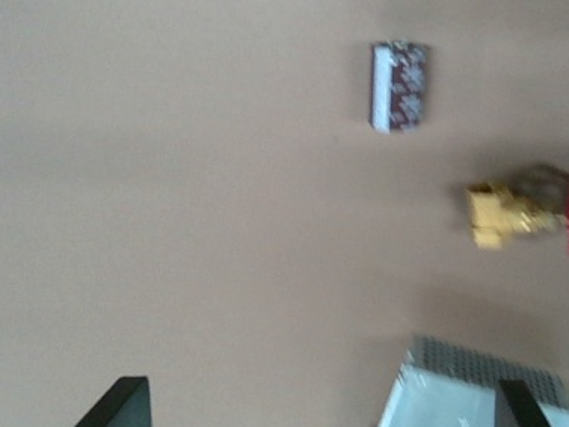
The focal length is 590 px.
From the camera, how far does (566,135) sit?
0.325 meters

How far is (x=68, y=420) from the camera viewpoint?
0.499m

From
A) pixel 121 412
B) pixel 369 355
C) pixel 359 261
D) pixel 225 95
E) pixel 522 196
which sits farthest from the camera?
pixel 369 355

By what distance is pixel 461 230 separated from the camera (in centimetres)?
36.3

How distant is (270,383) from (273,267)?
9.9 cm

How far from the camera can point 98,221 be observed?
1.367 feet

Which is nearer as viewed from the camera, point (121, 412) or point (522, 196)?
point (121, 412)

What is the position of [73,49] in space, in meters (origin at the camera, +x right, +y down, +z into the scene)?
(-0.127, -0.101, 0.370)

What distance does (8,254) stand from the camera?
0.443 metres

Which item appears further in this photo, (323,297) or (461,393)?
(323,297)

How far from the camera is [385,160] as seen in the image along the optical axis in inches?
14.01

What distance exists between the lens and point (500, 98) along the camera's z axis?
0.326 meters

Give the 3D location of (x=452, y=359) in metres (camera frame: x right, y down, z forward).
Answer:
(0.113, 0.099, 0.387)

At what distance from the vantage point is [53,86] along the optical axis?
1.257 ft

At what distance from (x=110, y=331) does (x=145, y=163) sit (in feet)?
0.457

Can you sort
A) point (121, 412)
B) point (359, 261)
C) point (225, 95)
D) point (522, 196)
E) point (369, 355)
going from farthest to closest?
point (369, 355)
point (359, 261)
point (225, 95)
point (522, 196)
point (121, 412)

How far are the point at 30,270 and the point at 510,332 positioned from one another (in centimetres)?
34.2

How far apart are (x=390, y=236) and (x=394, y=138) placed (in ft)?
0.216

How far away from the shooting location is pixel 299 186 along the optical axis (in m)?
0.375

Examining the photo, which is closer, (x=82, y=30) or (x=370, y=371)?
(x=82, y=30)

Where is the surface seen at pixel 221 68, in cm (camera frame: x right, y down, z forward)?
(-3.7, -8.7, 35.5)

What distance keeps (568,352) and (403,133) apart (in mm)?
192

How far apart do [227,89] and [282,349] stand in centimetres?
18.9
